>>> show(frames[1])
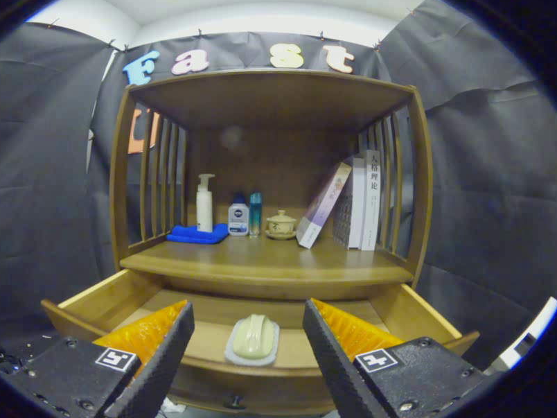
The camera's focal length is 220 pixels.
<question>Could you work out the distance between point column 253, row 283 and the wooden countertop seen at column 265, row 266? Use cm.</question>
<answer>approximately 6 cm</answer>
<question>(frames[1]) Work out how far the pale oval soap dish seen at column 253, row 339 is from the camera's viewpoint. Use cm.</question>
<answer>approximately 25 cm</answer>
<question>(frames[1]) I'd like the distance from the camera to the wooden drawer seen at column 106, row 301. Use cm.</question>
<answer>approximately 25 cm</answer>
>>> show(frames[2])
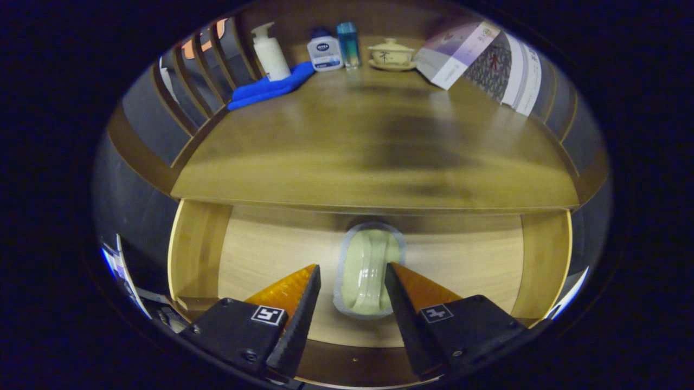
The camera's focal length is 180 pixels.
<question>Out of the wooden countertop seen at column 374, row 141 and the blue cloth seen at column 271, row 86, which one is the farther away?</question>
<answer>the blue cloth</answer>
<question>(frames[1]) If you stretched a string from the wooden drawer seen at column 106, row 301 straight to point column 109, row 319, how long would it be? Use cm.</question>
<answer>approximately 4 cm</answer>
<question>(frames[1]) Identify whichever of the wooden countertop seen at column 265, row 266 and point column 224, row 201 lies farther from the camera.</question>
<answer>point column 224, row 201</answer>
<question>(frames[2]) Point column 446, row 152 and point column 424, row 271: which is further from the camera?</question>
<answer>point column 424, row 271</answer>
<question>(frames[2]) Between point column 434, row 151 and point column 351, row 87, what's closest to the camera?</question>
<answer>point column 434, row 151</answer>
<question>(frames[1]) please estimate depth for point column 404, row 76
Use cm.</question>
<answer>approximately 87 cm</answer>
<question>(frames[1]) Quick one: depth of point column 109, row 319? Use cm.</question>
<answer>approximately 24 cm</answer>
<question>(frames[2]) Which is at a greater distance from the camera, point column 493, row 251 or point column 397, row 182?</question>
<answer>point column 493, row 251</answer>
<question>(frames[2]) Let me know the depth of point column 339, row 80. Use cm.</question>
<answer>approximately 21 cm</answer>
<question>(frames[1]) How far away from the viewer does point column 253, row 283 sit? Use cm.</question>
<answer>approximately 32 cm</answer>
